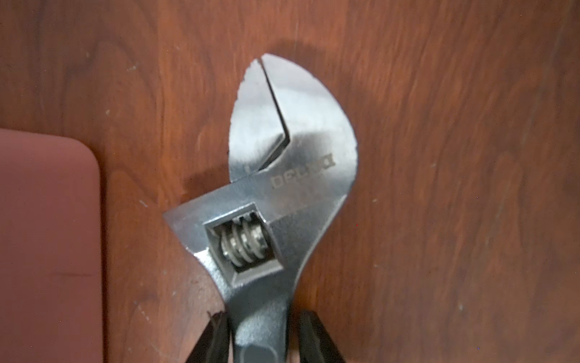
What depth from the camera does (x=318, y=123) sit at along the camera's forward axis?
0.07 meters

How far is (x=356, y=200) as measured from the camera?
0.09 m

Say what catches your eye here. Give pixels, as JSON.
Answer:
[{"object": "larger adjustable wrench", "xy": [291, 186]}]

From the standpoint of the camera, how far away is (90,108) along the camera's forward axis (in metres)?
0.09

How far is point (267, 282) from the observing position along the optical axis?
7.7cm

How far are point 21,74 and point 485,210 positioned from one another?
0.17 meters

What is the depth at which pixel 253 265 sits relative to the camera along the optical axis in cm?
7.8

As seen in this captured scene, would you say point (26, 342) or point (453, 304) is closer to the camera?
point (26, 342)

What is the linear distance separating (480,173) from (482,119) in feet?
0.05

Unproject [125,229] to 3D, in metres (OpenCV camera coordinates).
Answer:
(-0.065, 0.018, 0.090)

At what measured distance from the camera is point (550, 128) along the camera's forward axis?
8.3 centimetres

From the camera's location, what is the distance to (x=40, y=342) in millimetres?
69

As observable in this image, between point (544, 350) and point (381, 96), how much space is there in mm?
100

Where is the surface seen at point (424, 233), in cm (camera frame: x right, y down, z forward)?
(4.6, 1.7, 8.7)

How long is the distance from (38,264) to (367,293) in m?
0.11

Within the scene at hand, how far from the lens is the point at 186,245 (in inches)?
2.99
